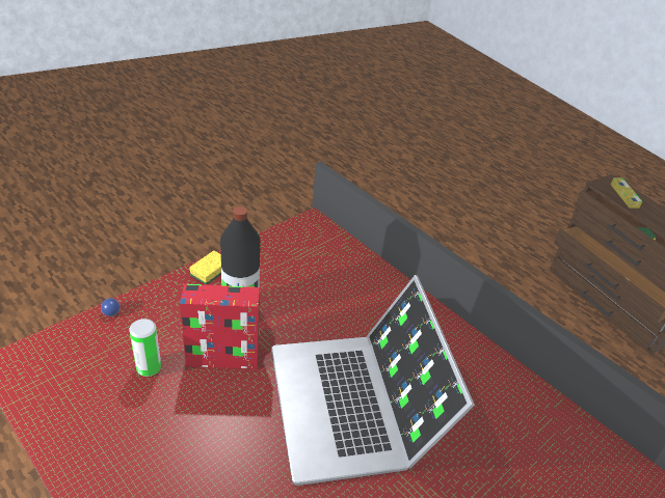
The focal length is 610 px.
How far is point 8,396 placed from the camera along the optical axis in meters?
1.266

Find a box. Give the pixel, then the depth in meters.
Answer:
[220, 326], 1.285 meters

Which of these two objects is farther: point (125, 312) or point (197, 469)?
point (125, 312)

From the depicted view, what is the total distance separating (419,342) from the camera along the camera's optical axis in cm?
128.5

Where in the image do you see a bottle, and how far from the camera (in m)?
[240,252], 1.328 m

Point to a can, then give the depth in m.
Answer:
(145, 347), 1.271 m

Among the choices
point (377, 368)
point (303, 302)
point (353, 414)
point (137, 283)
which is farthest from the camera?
point (137, 283)

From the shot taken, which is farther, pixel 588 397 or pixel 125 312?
pixel 125 312

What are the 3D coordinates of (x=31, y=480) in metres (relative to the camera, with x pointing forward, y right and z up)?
(1.980, -0.973, -0.752)

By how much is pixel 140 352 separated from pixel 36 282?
163.3cm

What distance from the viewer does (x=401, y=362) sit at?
132.0 cm

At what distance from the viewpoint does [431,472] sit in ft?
4.012

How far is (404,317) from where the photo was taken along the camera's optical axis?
135.3cm

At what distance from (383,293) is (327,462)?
52.4 centimetres

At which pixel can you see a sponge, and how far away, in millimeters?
(207, 268), 1575 millimeters

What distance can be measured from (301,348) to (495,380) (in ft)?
1.490

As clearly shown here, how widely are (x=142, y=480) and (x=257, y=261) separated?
50.3 centimetres

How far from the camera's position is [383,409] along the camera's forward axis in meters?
1.314

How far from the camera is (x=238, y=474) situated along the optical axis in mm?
1182

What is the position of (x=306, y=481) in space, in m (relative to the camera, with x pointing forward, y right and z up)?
(1.172, -0.051, -0.447)

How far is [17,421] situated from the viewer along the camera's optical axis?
1.224 meters
